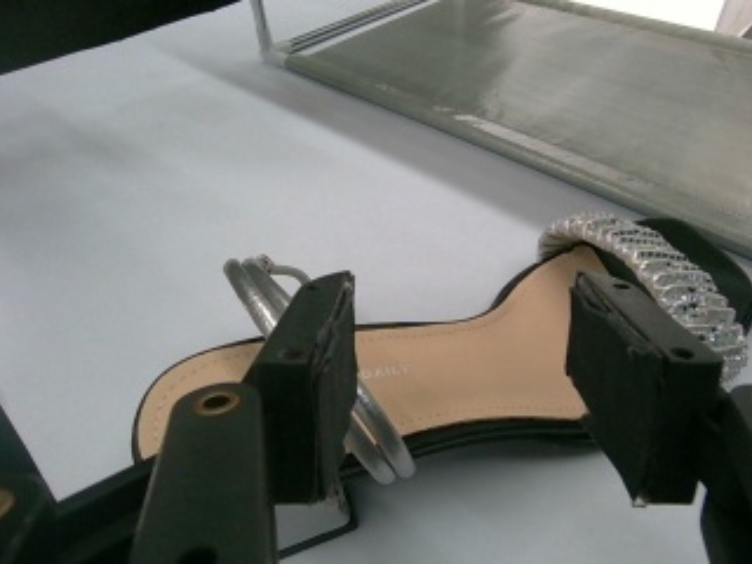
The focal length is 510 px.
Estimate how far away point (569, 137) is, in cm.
33.3
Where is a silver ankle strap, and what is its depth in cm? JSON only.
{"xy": [682, 287], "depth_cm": 17.3}
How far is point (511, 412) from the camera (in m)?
0.167
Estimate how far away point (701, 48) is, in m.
0.420
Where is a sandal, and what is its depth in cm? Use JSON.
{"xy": [464, 381], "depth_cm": 16.8}
